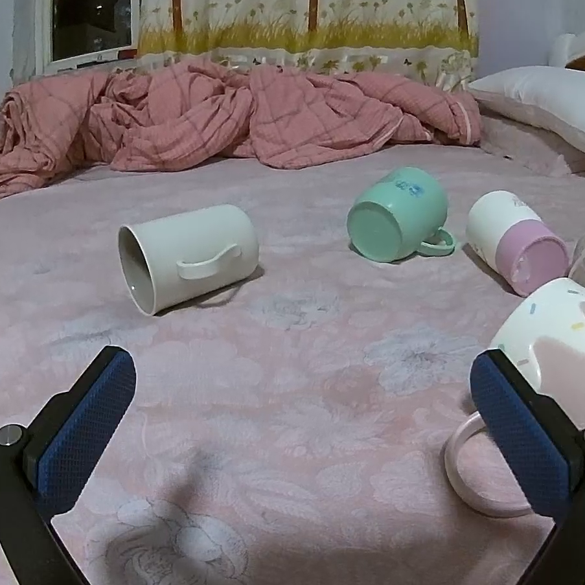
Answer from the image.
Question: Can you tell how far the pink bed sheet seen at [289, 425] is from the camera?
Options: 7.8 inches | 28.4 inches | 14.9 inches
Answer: 7.8 inches

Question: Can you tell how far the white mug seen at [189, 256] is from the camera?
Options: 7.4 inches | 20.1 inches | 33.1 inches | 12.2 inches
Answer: 12.2 inches

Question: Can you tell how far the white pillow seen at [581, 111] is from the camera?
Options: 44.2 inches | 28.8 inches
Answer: 28.8 inches

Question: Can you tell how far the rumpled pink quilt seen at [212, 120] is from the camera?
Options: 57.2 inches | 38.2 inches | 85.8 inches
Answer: 38.2 inches

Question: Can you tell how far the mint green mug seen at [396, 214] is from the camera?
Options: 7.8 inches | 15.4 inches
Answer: 15.4 inches

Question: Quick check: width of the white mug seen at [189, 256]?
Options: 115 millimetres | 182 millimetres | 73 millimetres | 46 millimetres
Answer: 73 millimetres

